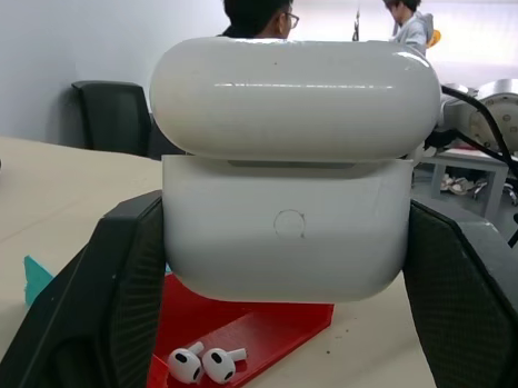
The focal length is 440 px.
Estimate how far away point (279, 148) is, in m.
0.080
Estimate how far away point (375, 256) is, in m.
0.084
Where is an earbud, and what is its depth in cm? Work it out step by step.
Location: (220, 362)
Edge pixels: (224, 351), (224, 382)
Size in pixels = 382 − 351 = 31 px
Physical size ≈ 1.5 cm
Depth = focal length × physical size / size in pixels = 440 × 1.5 / 31 = 21.3 cm
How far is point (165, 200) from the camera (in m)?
0.091
